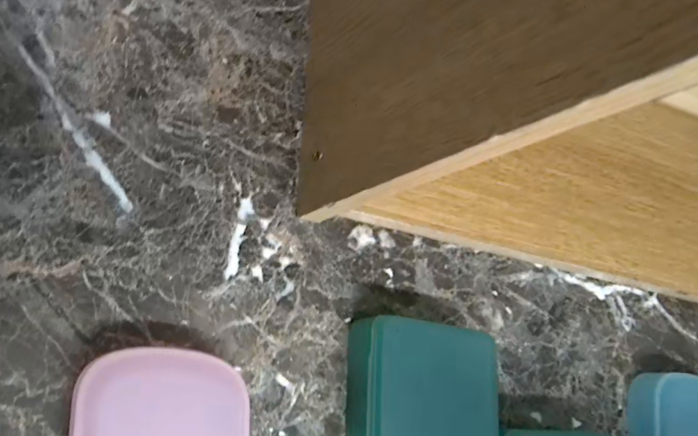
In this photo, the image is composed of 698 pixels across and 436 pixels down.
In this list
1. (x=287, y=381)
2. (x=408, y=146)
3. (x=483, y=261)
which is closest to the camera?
(x=408, y=146)

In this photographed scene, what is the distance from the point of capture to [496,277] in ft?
1.205

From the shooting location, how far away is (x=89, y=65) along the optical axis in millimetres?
251

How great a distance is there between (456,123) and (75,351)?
167mm

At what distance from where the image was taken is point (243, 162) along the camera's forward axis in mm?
288

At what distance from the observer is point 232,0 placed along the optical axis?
0.303m

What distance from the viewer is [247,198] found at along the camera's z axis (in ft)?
0.937

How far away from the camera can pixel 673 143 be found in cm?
44.4

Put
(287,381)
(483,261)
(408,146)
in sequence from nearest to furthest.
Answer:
(408,146) → (287,381) → (483,261)

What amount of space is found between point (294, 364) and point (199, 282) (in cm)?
5.9

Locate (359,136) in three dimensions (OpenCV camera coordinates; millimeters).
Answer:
(2, -33, 265)

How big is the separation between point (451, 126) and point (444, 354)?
0.392 ft

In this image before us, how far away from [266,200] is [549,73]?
0.143m

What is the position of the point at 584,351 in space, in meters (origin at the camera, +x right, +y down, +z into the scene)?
(0.128, 0.073, 0.394)

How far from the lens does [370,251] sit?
321 mm

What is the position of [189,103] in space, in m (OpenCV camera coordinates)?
(-0.078, -0.052, 0.277)

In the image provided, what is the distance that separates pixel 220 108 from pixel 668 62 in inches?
7.24

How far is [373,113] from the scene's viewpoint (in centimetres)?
26.0

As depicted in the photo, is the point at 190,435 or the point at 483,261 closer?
the point at 190,435

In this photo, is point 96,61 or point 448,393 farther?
point 448,393

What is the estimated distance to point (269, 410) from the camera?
0.271 m

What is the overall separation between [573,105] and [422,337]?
0.141 m

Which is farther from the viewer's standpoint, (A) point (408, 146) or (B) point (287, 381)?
(B) point (287, 381)
